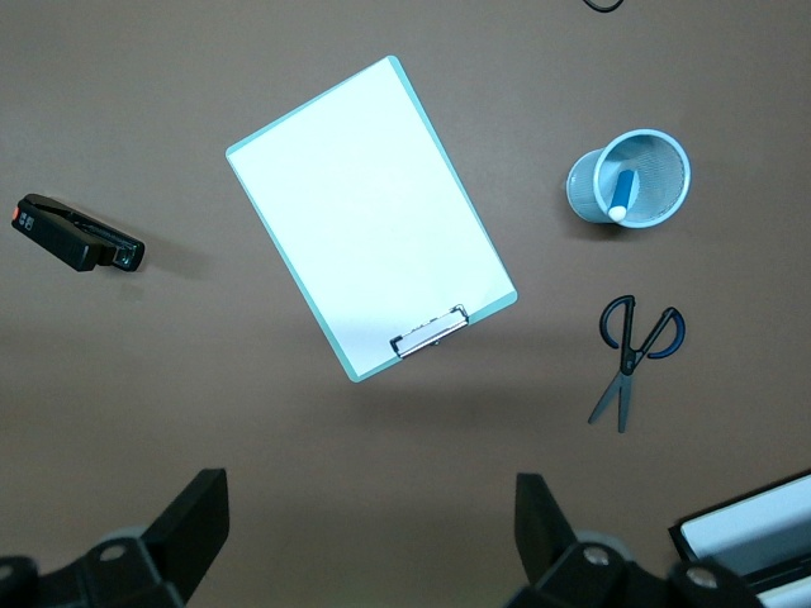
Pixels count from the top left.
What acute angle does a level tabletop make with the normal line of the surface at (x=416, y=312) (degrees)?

90 degrees.

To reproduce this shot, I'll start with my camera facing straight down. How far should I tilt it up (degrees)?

8 degrees.

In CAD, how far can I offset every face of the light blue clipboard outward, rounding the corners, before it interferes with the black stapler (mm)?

136 mm.

